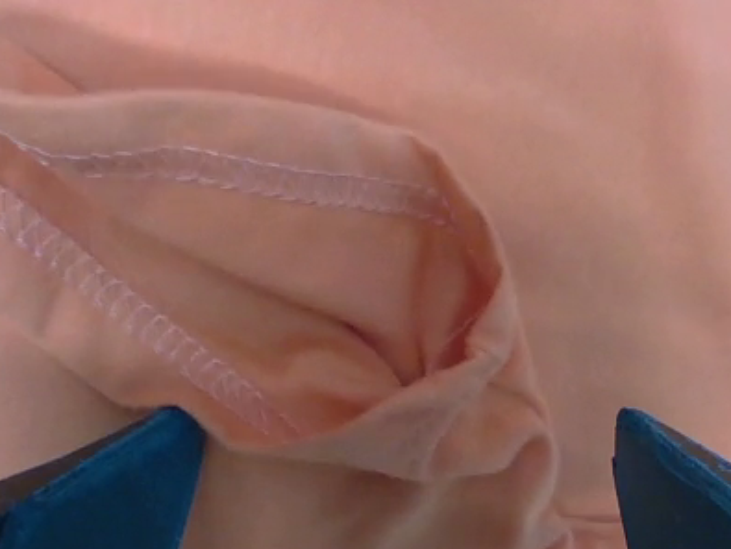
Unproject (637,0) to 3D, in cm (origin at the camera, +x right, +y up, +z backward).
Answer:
(6.3, 6.3, -16.8)

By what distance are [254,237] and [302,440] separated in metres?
0.04

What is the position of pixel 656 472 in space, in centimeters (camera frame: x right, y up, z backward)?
(4.8, -3.3, -11.4)

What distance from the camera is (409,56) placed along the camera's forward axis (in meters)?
0.16

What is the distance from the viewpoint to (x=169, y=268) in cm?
15.4

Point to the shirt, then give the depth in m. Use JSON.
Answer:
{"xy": [400, 370], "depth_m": 0.168}

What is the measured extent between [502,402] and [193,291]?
75 mm

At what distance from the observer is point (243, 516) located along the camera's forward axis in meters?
0.16

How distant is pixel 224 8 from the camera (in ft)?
0.48

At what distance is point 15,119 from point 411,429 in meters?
0.10

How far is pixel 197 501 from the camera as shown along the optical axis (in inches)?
6.26

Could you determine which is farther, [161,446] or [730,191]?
[730,191]

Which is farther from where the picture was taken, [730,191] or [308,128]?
[730,191]

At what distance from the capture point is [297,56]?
152 millimetres

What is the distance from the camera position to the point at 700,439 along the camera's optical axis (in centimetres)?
18.8

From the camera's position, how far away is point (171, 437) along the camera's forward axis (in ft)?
0.45

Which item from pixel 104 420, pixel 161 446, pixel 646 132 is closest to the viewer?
pixel 161 446

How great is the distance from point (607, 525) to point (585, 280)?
68mm
